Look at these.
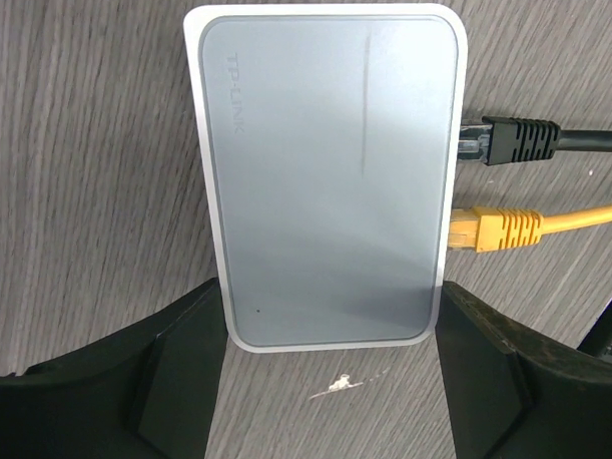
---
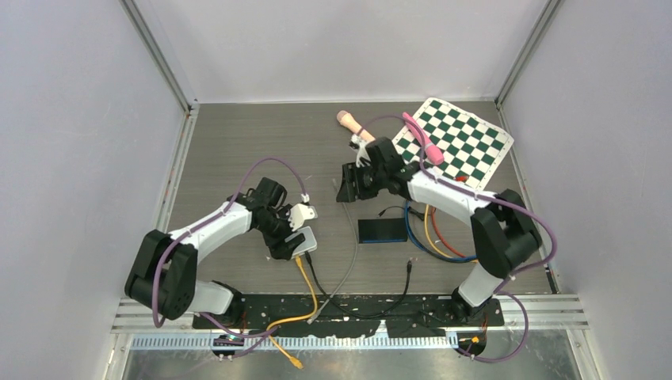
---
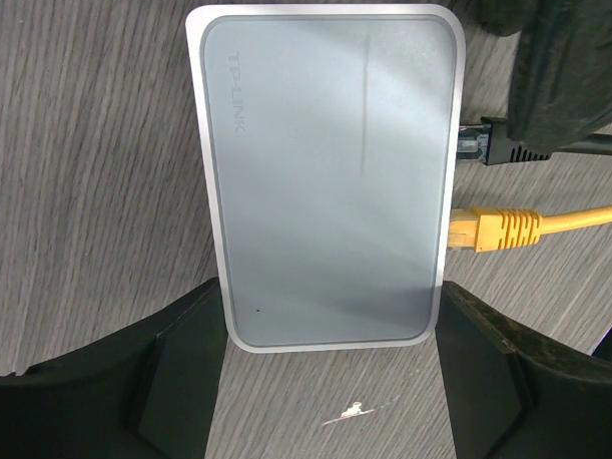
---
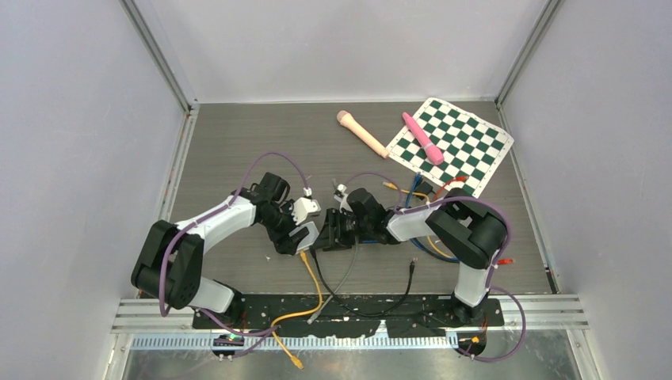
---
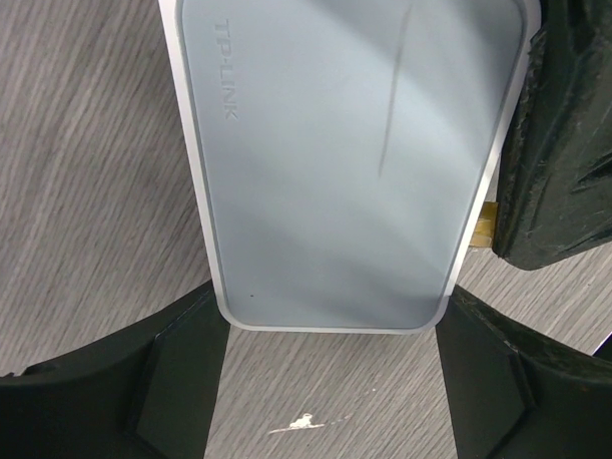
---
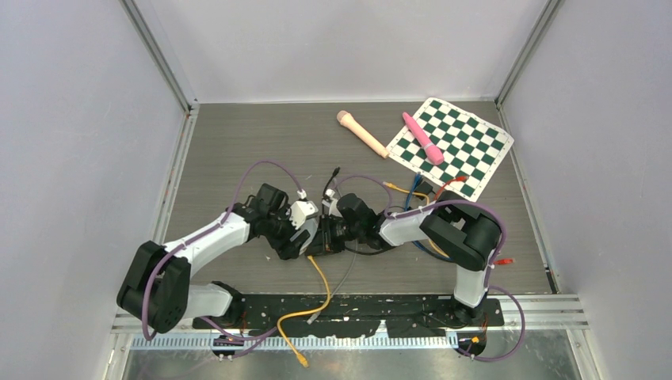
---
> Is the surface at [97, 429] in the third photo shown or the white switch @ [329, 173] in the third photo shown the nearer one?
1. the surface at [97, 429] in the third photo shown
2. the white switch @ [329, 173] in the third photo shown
1.
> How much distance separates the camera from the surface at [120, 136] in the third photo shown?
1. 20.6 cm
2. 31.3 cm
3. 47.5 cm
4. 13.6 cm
4.
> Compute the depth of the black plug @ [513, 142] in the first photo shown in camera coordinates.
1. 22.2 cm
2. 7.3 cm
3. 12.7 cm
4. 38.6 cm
3.
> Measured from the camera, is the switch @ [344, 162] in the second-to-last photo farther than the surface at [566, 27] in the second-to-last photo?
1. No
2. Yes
2.
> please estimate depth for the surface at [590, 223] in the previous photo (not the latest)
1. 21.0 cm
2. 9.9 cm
2.
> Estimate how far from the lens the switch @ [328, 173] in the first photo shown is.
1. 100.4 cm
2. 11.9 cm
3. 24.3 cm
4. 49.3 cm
2.
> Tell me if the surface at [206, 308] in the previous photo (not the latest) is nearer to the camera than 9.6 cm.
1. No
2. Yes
1.
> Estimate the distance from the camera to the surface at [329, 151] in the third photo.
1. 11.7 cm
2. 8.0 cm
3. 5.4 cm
1.
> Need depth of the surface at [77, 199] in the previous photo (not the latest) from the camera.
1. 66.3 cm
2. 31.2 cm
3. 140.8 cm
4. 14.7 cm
4.
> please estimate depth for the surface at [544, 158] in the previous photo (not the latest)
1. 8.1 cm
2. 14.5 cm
1.
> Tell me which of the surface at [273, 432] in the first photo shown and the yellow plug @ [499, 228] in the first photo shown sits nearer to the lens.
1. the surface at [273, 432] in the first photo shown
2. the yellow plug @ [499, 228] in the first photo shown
2.
